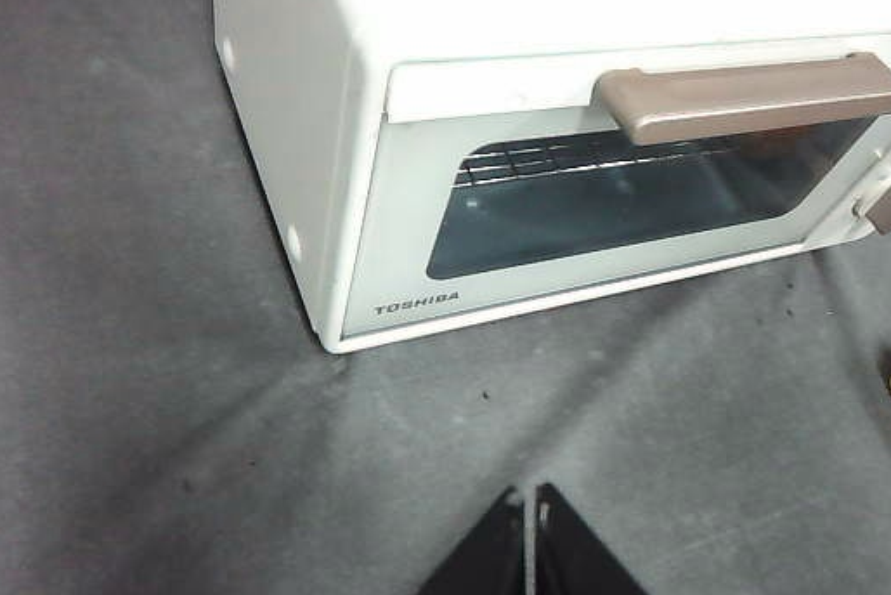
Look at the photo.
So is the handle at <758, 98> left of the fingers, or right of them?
Right.
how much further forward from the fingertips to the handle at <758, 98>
0.176 metres.
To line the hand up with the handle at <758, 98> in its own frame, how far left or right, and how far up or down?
Right by 0.081 metres; up by 0.047 metres.
